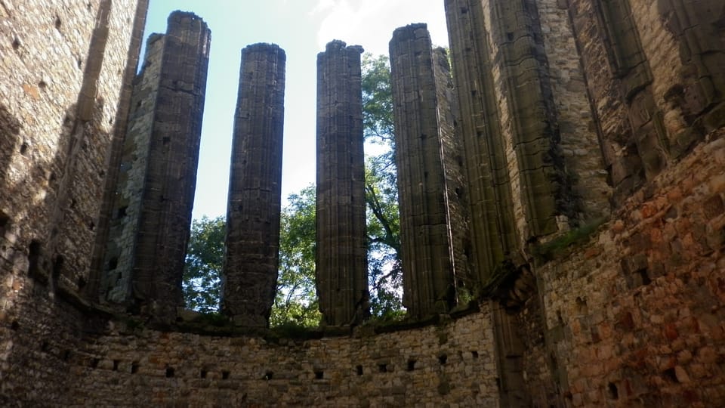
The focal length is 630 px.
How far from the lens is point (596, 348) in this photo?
720 cm

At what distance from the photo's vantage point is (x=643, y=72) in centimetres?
705

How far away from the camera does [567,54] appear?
1079cm

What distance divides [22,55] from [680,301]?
9355mm

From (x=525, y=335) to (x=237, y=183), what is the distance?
807cm

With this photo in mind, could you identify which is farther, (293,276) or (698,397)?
(293,276)

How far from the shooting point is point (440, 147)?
1522cm

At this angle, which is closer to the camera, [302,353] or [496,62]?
[496,62]

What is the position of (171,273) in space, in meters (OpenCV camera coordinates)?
(-4.16, 1.52, 13.73)

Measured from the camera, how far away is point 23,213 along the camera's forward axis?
935 cm

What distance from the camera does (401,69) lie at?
1636cm

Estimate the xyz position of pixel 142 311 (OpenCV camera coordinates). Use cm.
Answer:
(-451, 220, 1294)

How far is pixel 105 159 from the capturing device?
42.1 ft

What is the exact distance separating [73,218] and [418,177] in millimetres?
7358

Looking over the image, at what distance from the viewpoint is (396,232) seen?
19.4m

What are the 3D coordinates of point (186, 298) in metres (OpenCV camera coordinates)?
(-5.78, 3.12, 20.80)

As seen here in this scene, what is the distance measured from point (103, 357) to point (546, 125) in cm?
904

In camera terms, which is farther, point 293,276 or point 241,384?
point 293,276

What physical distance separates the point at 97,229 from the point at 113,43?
13.3 feet

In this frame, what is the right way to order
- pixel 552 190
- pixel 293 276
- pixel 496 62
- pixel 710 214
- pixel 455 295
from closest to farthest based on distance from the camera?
pixel 710 214
pixel 552 190
pixel 496 62
pixel 455 295
pixel 293 276

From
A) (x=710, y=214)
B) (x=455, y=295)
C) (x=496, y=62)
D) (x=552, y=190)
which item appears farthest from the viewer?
(x=455, y=295)

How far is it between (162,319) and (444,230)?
6.27m

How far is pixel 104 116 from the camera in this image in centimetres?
1287
